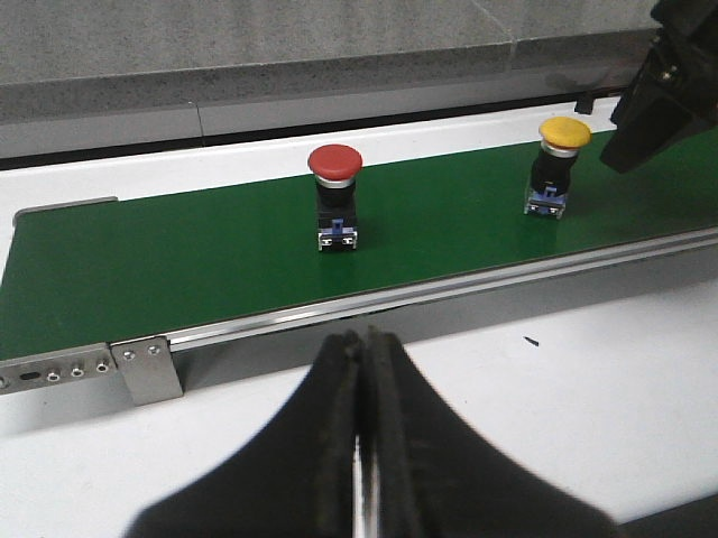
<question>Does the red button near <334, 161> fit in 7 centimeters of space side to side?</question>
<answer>Yes</answer>
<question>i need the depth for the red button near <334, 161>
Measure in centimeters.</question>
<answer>37.8 centimeters</answer>
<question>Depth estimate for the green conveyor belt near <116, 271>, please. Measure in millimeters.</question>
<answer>396 millimeters</answer>
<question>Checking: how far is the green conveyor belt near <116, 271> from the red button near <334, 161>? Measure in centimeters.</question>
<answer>17.6 centimeters</answer>
